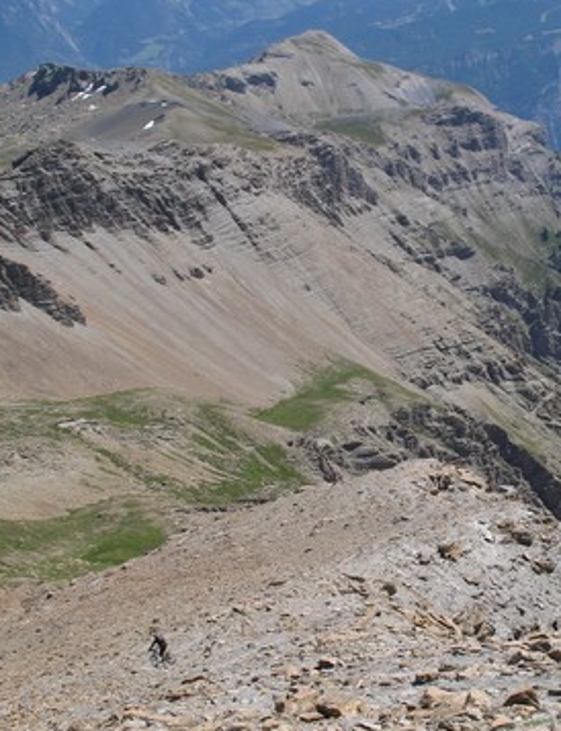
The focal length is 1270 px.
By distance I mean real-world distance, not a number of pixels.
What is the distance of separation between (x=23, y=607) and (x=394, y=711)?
36.8 metres

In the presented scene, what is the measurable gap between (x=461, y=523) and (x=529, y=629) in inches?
266

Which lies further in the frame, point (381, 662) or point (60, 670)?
point (60, 670)

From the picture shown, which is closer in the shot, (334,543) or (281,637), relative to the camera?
(281,637)

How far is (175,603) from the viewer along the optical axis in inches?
1971

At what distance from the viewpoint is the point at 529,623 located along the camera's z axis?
4757 centimetres

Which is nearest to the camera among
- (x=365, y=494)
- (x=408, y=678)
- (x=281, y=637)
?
(x=408, y=678)

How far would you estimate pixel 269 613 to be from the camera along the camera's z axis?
43.9 meters

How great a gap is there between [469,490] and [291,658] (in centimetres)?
2276

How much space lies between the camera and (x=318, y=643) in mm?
39191

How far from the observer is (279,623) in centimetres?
4251

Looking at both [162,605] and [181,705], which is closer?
[181,705]

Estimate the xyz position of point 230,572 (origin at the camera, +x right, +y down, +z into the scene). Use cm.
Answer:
(-211, 875, 5372)

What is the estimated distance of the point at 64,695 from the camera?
4095 cm

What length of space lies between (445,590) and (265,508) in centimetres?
2087

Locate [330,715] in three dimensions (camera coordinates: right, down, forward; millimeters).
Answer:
(1234, 8631, 31145)

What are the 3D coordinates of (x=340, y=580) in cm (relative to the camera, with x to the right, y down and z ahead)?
(218, 778, 4576)

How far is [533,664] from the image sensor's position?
116 ft

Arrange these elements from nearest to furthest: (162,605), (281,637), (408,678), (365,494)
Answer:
(408,678), (281,637), (162,605), (365,494)

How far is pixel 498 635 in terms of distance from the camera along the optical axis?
150 feet

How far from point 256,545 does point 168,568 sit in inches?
168

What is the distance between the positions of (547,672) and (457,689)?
9.62ft

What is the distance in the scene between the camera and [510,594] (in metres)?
48.6
